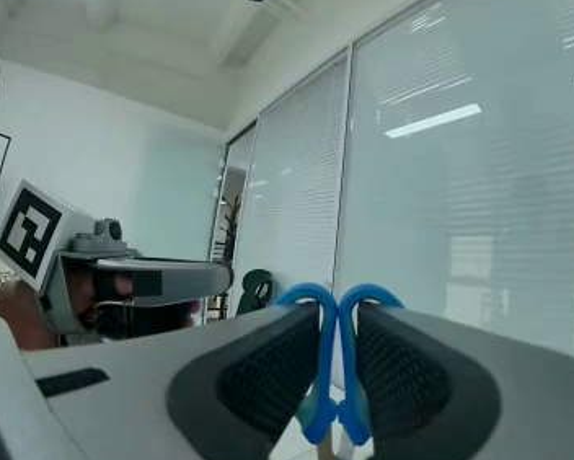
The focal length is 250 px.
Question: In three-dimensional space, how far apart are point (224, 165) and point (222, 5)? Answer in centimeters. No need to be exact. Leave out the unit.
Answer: 159

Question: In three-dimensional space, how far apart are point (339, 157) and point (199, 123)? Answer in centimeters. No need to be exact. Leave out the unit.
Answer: 201

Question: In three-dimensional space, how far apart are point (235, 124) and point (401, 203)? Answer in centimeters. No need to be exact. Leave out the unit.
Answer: 205

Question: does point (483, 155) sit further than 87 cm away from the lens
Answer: Nope

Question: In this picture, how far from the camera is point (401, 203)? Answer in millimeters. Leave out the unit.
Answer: 709

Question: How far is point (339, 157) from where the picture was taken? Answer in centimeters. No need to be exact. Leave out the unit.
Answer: 96

